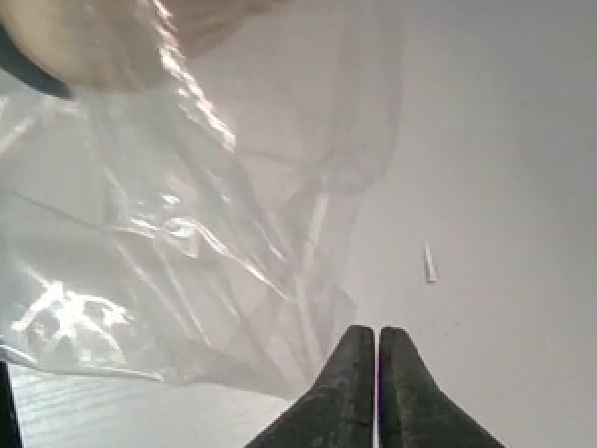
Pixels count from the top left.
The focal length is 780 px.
What's the depth of pixel (373, 64) in this frame?
A. 15.7 centimeters B. 26.3 centimeters
B

camera to pixel (480, 276) longer than camera to pixel (102, 339)?
A. Yes B. No
B

Find the distance between pixel (373, 64) and pixel (288, 173).
A. 7.2 centimeters B. 4.7 centimeters
B

What distance is pixel (457, 16) from the camera at?
A. 17.2 centimeters B. 11.7 centimeters C. 25.3 centimeters
C

Checking: how far is pixel (389, 409) from my camera right now?
A. 15.6 centimeters B. 10.5 centimeters
B

